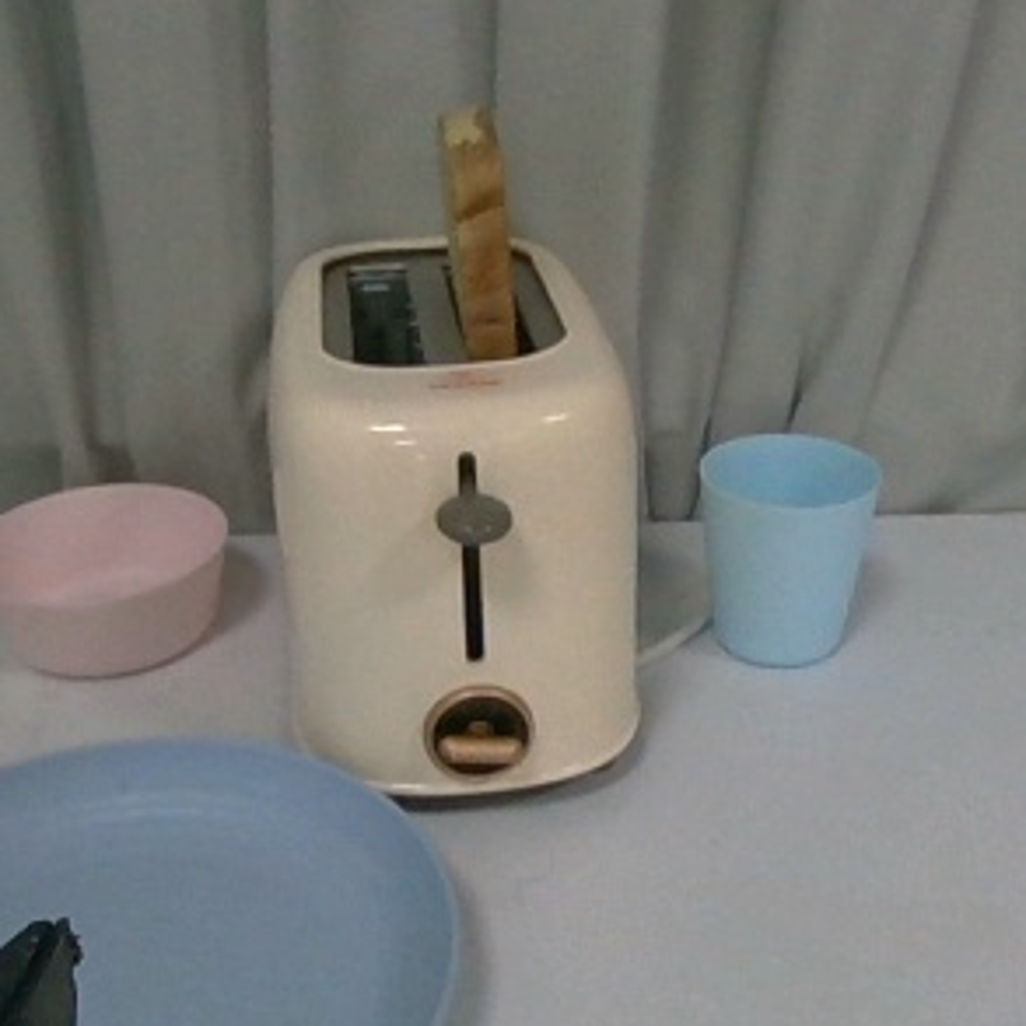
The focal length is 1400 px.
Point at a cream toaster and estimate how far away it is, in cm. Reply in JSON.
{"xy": [456, 495], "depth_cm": 46.2}
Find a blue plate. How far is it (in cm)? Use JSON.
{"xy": [260, 912], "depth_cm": 48.2}
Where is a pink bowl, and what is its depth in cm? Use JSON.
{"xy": [138, 614], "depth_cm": 60.3}
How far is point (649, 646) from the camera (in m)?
0.625
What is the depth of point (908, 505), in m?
0.723
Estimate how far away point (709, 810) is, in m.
0.531
